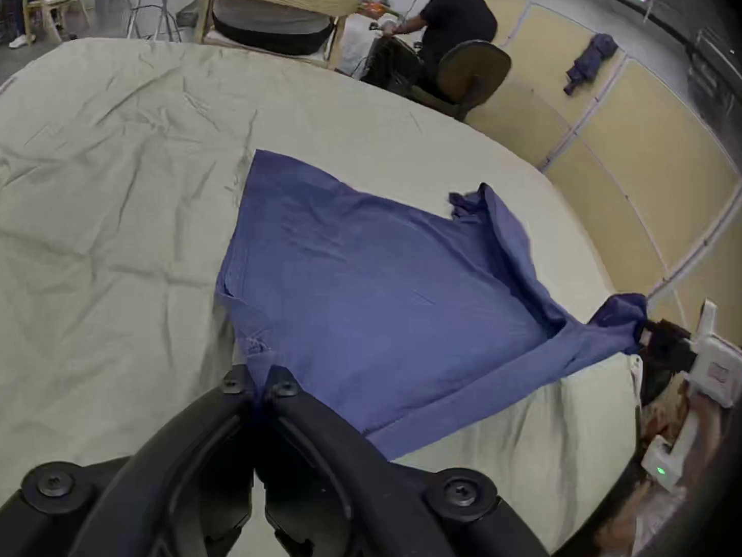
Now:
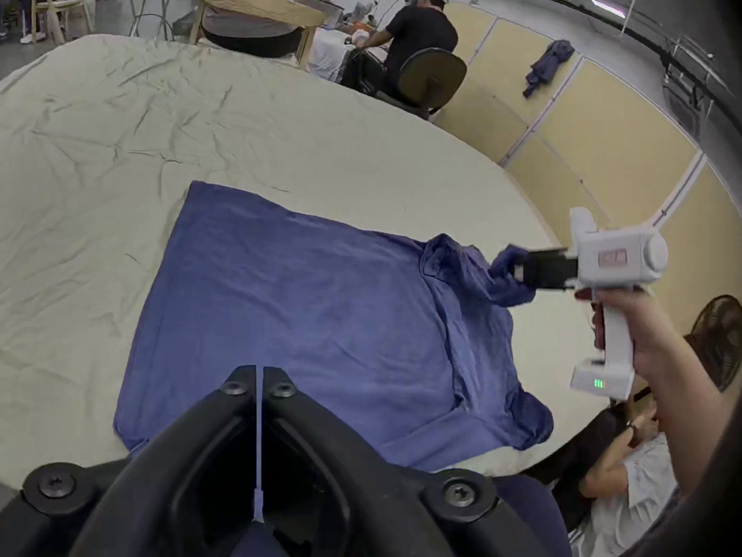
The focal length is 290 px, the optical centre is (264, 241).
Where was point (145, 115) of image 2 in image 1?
[134, 180]
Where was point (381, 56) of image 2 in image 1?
[414, 45]
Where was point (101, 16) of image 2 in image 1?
[102, 8]
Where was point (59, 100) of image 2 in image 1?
[17, 158]
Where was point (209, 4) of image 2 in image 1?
out of view
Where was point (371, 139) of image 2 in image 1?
[439, 180]
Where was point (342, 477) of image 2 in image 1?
on the gripper
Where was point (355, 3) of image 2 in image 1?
out of view
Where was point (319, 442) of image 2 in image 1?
on the gripper
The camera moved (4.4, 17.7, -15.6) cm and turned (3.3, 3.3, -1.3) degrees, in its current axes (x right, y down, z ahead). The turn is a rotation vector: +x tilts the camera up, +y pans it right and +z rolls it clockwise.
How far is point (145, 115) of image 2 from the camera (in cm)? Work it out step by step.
Match in image 1: (134, 180)
Lens distortion: too large to triangulate
Estimated depth ≈ 48.5 cm
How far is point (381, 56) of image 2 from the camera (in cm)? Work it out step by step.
Match in image 1: (414, 45)
Lens distortion: too large to triangulate
Estimated depth ≈ 148.9 cm
